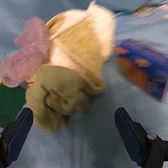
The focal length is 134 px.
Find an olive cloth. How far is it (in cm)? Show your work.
Pixel: (57, 97)
Opposite edges: (33, 81), (75, 111)
Size in the image = √((75 - 33)² + (111 - 81)²) = 52 px
Actual size ≈ 6.5 cm
Distance = focal length × actual size / size in the image = 134 × 6.5 / 52 = 16.8 cm
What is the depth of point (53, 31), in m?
0.19
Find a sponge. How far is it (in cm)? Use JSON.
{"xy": [3, 103], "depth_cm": 20.8}
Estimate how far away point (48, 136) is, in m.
0.18
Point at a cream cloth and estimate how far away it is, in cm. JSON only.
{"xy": [84, 42], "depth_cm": 17.5}
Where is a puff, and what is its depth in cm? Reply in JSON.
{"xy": [27, 53], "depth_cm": 17.4}
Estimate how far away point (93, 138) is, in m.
0.15
